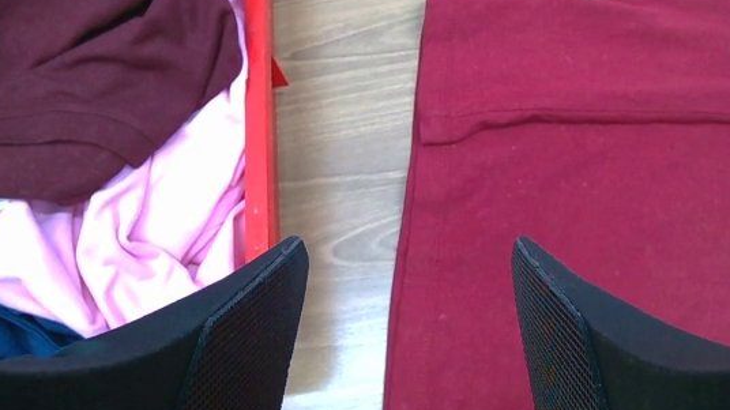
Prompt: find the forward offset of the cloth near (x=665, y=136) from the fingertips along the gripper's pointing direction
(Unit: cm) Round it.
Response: 19 cm ahead.

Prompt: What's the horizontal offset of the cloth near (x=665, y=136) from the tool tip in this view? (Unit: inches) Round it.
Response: 7 in right.

